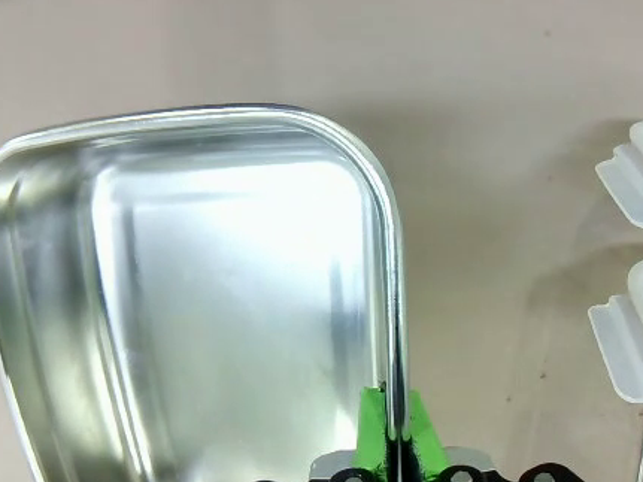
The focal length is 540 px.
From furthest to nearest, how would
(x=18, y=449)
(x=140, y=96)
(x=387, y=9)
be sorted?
(x=18, y=449) → (x=140, y=96) → (x=387, y=9)

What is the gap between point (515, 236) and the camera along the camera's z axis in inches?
11.93

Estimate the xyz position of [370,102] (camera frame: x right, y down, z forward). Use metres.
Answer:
(0.028, -0.080, 0.306)

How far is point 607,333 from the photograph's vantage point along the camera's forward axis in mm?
220

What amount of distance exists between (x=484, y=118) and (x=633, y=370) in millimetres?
166

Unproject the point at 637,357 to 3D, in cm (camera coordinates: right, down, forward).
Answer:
(13.4, 4.9, 20.0)

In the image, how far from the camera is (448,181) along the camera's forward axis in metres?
0.305

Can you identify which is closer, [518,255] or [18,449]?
[518,255]

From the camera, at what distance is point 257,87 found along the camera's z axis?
1.033 ft

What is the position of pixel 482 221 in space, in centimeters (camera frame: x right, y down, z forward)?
(9.3, -1.2, 30.5)

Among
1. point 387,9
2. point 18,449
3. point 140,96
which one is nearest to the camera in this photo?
point 387,9

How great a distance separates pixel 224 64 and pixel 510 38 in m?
0.171

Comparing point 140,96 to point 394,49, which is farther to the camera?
point 140,96

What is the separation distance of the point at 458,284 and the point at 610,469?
0.176 m

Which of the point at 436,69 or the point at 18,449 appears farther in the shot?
the point at 18,449

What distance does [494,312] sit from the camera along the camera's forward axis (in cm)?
31.1

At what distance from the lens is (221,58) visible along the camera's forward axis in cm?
31.6

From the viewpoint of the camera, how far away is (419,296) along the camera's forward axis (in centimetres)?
31.6

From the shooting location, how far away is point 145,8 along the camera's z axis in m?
0.319

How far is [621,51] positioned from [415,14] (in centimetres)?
12.7

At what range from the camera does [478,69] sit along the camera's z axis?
0.293 m

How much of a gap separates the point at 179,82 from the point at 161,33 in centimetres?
3.6

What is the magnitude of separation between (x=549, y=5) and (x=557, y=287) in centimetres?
17.0
